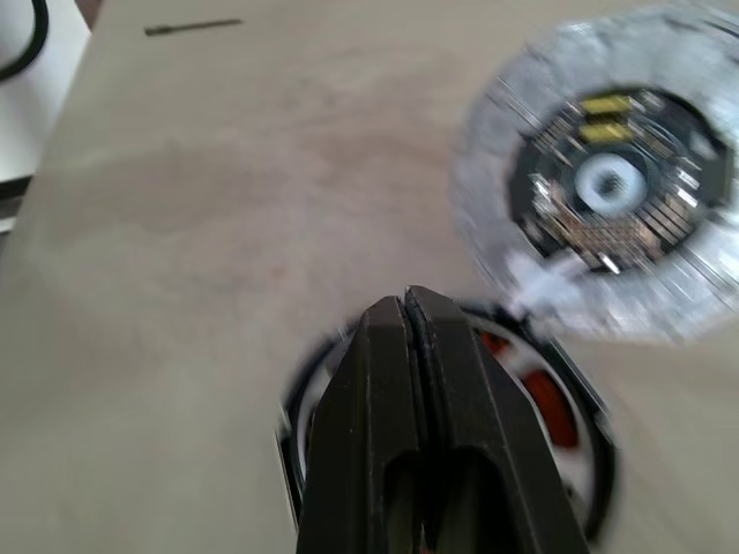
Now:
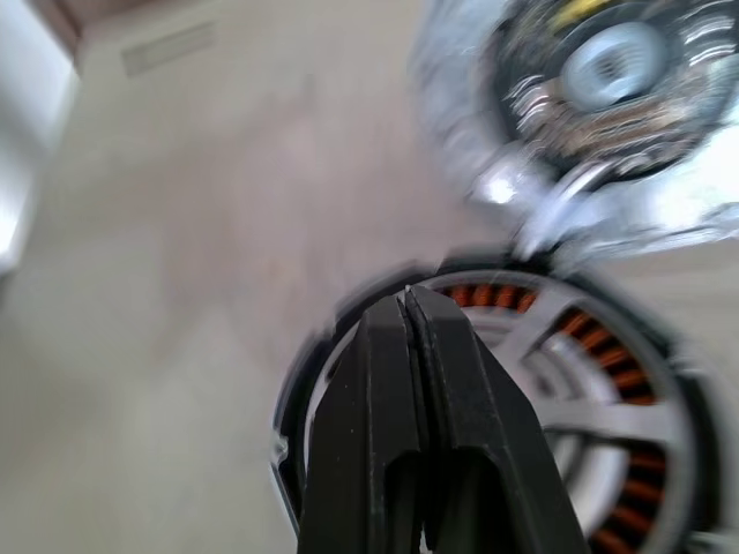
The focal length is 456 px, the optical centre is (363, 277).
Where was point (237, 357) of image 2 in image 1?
[239, 349]
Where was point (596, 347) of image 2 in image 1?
[546, 402]
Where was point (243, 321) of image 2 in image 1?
[247, 317]
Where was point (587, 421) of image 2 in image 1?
hidden
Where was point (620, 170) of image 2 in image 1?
[591, 268]
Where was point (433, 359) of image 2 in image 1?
on the gripper
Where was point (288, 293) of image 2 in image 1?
[291, 300]
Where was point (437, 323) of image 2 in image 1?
on the gripper
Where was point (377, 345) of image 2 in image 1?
on the gripper
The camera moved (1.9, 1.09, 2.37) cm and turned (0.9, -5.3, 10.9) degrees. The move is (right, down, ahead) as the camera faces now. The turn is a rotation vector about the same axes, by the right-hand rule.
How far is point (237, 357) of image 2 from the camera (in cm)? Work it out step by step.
Match in image 1: (239, 349)
Lens distortion: small
Without the rotation = (239, 349) rotated by (-0.9, 5.3, -10.9) degrees = (299, 373)
Shift in x = 299 - 237 = 62 px
Pixels from centre = 299 - 363 = -64 px
Depth = (focal length * move right - pixels from centre * move ahead) / shift = (456 * 1.9 - (-64) * 2.37) / 62 = (866.4 - (-151.68)) / 62 = 1018.08 / 62 = 16.4 cm
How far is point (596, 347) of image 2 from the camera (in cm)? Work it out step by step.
Match in image 1: (546, 402)
Lens distortion: small
Without the rotation = (546, 402) rotated by (-0.9, 5.3, -10.9) degrees = (620, 373)
Shift in y = 373 - 347 = 26 px
Pixels from centre = 373 - 277 = 96 px
Depth = (focal length * move down - pixels from centre * move ahead) / shift = (456 * 1.09 - 96 * 2.37) / 26 = (497.04 - 227.52) / 26 = 269.52 / 26 = 10.4 cm
